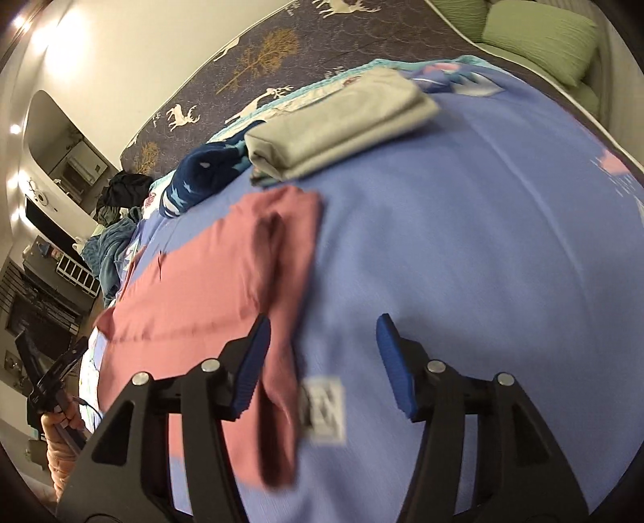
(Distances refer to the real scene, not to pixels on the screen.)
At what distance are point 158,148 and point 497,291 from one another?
155.4 cm

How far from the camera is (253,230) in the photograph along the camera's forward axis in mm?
187

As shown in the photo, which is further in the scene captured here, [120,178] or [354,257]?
[120,178]

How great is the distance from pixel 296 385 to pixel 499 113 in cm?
36.0

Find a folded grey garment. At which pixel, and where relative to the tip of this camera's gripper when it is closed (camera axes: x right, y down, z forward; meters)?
(334,125), offset (0.011, -0.173, 0.104)

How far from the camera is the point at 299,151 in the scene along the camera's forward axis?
246mm

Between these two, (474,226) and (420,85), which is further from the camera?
(420,85)

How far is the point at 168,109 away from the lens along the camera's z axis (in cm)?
100.5

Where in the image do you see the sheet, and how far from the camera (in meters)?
(463, 241), 0.141 meters

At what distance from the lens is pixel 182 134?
1021 mm

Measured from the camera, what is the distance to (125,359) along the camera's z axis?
25.2cm

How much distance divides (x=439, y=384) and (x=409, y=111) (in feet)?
0.77

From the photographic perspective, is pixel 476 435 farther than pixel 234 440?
No

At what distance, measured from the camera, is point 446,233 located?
150 mm

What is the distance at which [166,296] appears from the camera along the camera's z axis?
0.866 ft

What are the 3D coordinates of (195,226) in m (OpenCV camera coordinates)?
(-0.199, -0.045, 0.350)

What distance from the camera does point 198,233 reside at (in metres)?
0.32

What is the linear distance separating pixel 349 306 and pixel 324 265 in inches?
1.56

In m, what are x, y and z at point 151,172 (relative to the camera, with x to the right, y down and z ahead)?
(-1.013, -0.489, 1.145)
